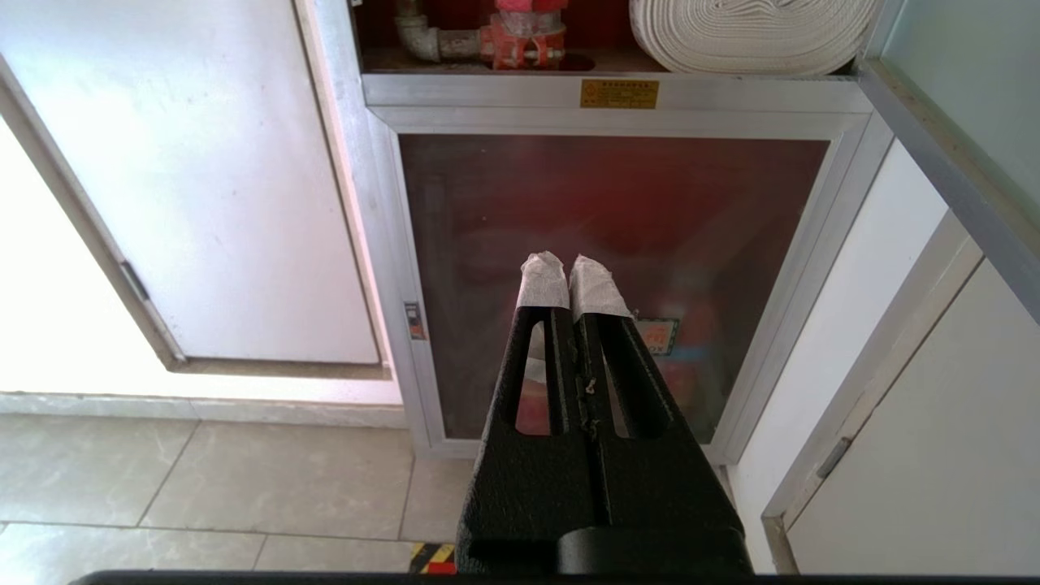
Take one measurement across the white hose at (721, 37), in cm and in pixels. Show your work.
Physical span ≈ 26.4 cm
Endpoints: (636, 37), (864, 37)
Apparent span = 864 - 636 = 228 px
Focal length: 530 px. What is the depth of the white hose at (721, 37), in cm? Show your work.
Distance from the camera = focal length · physical span / apparent span = 530 · 26.4 / 228 = 61.4 cm
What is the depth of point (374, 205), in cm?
75.9
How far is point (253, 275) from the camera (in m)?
1.138
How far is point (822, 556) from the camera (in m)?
0.887
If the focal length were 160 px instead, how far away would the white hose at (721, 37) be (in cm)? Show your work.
Distance from the camera = focal length · physical span / apparent span = 160 · 26.4 / 228 = 18.5 cm
